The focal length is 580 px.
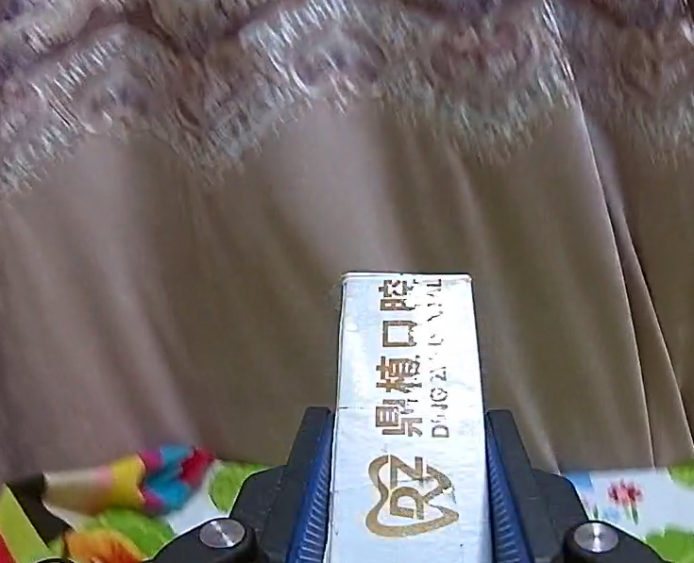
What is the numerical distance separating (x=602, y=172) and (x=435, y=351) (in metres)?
0.571

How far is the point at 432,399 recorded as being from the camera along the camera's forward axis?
0.381ft

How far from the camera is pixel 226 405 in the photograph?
0.717 meters

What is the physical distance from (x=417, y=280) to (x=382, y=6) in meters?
0.542

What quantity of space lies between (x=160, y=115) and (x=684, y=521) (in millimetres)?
785

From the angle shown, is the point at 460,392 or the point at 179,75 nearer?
the point at 460,392

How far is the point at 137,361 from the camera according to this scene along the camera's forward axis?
2.322 feet

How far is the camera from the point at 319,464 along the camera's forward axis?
10.4cm

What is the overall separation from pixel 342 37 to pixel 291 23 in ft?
0.194

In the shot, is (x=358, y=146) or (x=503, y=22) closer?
(x=503, y=22)

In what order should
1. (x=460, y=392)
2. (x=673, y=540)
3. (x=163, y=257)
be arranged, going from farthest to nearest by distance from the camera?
(x=163, y=257)
(x=673, y=540)
(x=460, y=392)

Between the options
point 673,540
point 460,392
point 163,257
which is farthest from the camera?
point 163,257

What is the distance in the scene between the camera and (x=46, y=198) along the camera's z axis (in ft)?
2.029

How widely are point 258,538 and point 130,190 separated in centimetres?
66.7

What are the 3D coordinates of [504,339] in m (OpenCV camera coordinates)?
(0.174, 0.065, 0.630)

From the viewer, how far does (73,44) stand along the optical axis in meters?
0.623

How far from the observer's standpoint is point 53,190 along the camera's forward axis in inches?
24.53

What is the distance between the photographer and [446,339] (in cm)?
12.6

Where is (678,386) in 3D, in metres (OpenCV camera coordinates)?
(0.397, 0.130, 0.615)

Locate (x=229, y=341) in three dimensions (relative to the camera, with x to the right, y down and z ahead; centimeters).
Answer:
(-14.0, 7.2, 68.2)

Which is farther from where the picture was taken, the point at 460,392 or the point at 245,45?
the point at 245,45

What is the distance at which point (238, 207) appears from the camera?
62.4 cm

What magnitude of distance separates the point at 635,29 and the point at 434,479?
0.597 meters
